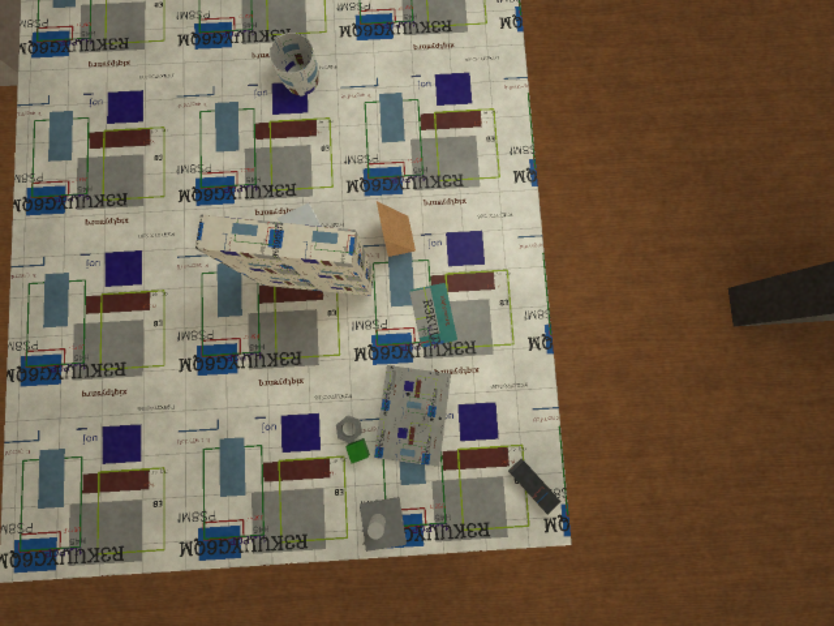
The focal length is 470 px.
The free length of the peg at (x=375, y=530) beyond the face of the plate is 3.7 cm.
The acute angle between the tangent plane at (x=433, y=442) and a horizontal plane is 0°.
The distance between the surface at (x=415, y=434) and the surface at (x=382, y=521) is 11.8 cm.
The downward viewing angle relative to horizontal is 83°.
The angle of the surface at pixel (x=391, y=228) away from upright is 25°.
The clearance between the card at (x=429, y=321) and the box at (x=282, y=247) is 5.5 cm.
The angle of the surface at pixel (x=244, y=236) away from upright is 90°.
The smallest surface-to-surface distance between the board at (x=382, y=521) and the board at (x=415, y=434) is 5.0 cm.
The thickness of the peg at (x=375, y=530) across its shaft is 2.1 cm.
